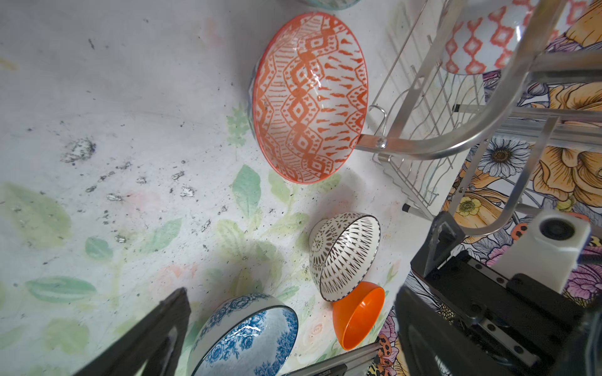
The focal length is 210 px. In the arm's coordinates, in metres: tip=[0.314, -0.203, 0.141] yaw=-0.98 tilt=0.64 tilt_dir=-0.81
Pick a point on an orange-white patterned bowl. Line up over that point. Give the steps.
Orange-white patterned bowl: at (308, 103)
Going straight down, the gripper lands at: (205, 198)
Offset right in the image ≈ 0.106 m
Offset up in the image ≈ 0.073 m
Image right, in the arm's axes = (cos(yaw), sin(yaw)) = (cos(-0.98), sin(-0.98)) = (0.557, -0.830)
Image up, in the arm's axes = (-sin(yaw), cos(yaw)) = (0.830, 0.557)
Move = offset right × image right + offset up × image up = 0.106 × (0.557, -0.830) + 0.073 × (0.830, 0.557) = (0.120, -0.047) m
Target = tip + move = (0.314, -0.203) + (0.120, -0.047) = (0.434, -0.250) m
Length of the move = √(0.120² + (-0.047)²) = 0.129 m
Already lined up (within 0.02 m)? 0.129 ≥ 0.02, so no
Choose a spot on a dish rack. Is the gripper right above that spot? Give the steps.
Dish rack: at (465, 126)
Going straight down, the gripper lands at: (205, 198)
Offset right in the image ≈ 0.141 m
Offset up in the image ≈ 0.062 m
Image right, in the arm's axes = (cos(yaw), sin(yaw)) = (cos(-0.98), sin(-0.98)) = (0.557, -0.830)
Image up, in the arm's axes = (-sin(yaw), cos(yaw)) = (0.830, 0.557)
Move = offset right × image right + offset up × image up = 0.141 × (0.557, -0.830) + 0.062 × (0.830, 0.557) = (0.130, -0.082) m
Target = tip + move = (0.314, -0.203) + (0.130, -0.082) = (0.444, -0.285) m
Length of the move = √(0.130² + (-0.082)²) = 0.154 m
Lined up (within 0.02 m)? 0.154 ≥ 0.02, so no
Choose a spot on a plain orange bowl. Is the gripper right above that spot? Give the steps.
Plain orange bowl: at (362, 319)
Going straight down, the gripper lands at: (205, 198)
Offset right in the image ≈ 0.230 m
Offset up in the image ≈ -0.283 m
Image right, in the arm's axes = (cos(yaw), sin(yaw)) = (cos(-0.98), sin(-0.98)) = (0.557, -0.830)
Image up, in the arm's axes = (-sin(yaw), cos(yaw)) = (0.830, 0.557)
Move = offset right × image right + offset up × image up = 0.230 × (0.557, -0.830) + (-0.283) × (0.830, 0.557) = (-0.107, -0.349) m
Target = tip + move = (0.314, -0.203) + (-0.107, -0.349) = (0.207, -0.552) m
Length of the move = √((-0.107)² + (-0.349)²) = 0.365 m
Lined up (within 0.02 m)? 0.365 ≥ 0.02, so no
